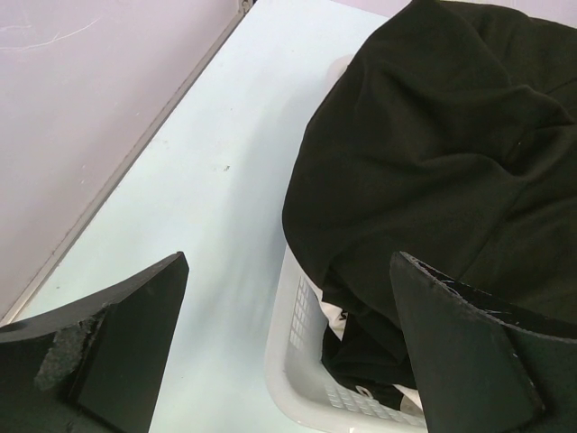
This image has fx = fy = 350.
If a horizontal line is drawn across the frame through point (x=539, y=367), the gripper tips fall above it.
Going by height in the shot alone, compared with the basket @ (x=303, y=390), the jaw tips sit higher.
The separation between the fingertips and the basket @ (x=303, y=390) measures 0.129 metres.
